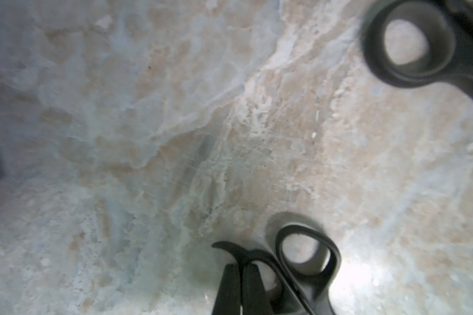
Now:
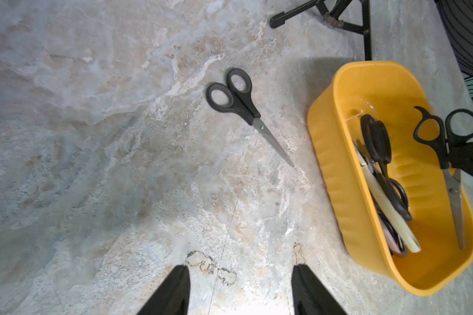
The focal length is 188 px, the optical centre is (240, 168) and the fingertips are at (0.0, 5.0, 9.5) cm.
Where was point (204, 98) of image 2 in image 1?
[359, 54]
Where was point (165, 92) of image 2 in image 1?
[263, 63]
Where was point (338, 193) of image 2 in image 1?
out of view
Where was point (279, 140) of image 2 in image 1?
out of view
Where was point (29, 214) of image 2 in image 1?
out of view
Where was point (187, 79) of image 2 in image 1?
[314, 10]
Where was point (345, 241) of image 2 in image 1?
out of view
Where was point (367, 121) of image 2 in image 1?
out of view
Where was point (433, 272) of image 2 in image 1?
out of view
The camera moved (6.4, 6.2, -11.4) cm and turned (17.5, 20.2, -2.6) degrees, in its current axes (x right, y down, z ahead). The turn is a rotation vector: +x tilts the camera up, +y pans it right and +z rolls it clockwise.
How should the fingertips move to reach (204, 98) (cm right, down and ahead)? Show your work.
Match in image 1: (359, 54)
Lens distortion: small
Corrected for the turn = (359, 54) rotated by (-17.5, -20.2, 2.6) degrees = (275, 134)
Shift in x = 275 - 204 = 71 px
Pixels from centre = 275 - 240 = 35 px
Depth = (focal length * move right - pixels from centre * move ahead) / shift = (188 * 6.4 - 35 * (-11.4)) / 71 = (1203.2 - (-399)) / 71 = 1602.2 / 71 = 22.6 cm
Right of the camera: about -4.3 cm
Down from the camera: about -7.9 cm
From the fingertips = (right, down, depth) - fingertips = (-4.3, -7.9, 22.6) - (0.0, 5.0, 9.5) = (-4.3, -12.9, 13.1) cm
Would closing now pinch that exact spot? no
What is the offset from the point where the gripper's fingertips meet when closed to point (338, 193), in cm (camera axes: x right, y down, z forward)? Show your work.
Match in image 1: out of view, so can't triangulate
Depth: about 22.5 cm
Right of the camera = (x - centre x) * depth / focal length = (338 - 240) * 22.5 / 188 = 11.7 cm
Down from the camera = (y - centre y) * depth / focal length = (193 - 168) * 22.5 / 188 = 3.0 cm
From the fingertips = (right, down, depth) - fingertips = (11.7, 3.0, 22.5) - (0.0, 5.0, 9.5) = (11.7, -2.0, 13.0) cm
Would closing now pinch that exact spot? no
